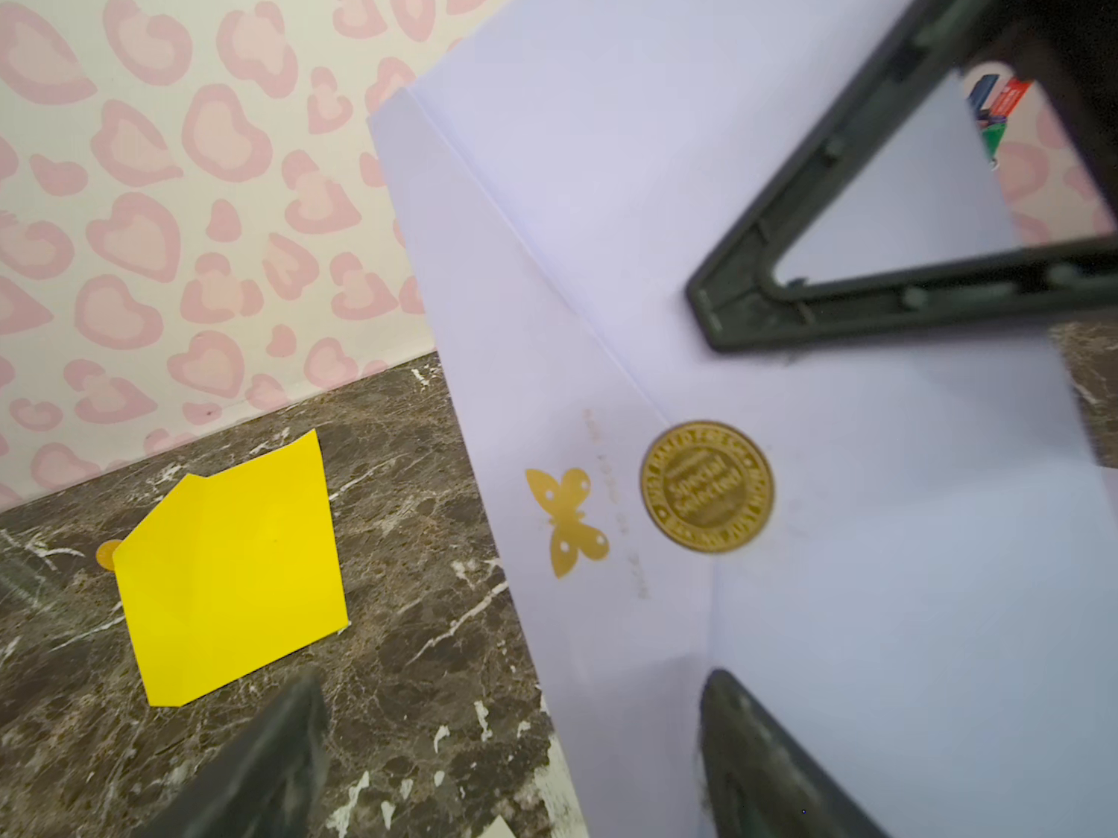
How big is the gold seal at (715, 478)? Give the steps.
True size ≈ 2.3 cm
Opposite edges: (662, 531), (752, 442)
Size in the image = √((752 - 662)² + (531 - 442)²) = 127 px
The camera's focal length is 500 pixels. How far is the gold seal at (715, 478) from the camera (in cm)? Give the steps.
Distance from the camera = focal length · true size / size in the image = 500 · 2.3 / 127 = 9.1 cm
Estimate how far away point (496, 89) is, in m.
0.113
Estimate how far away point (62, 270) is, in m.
0.446
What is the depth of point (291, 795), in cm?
8.0
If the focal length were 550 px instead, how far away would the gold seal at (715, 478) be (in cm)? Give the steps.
Distance from the camera = focal length · true size / size in the image = 550 · 2.3 / 127 = 10.0 cm
